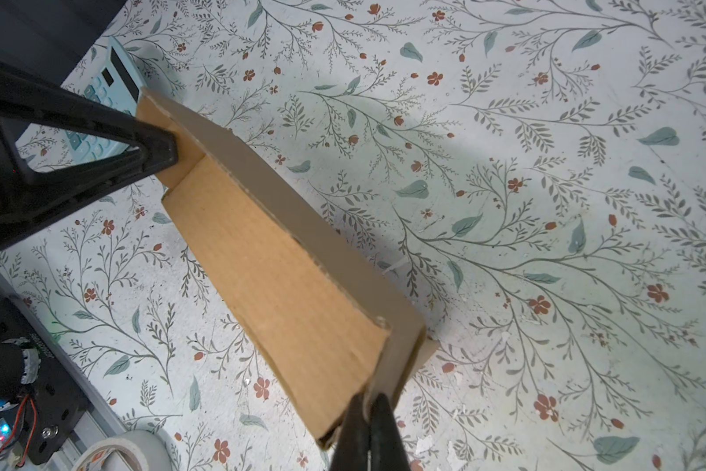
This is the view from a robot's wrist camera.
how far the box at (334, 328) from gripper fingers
32 millimeters
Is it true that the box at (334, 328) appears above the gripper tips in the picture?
yes
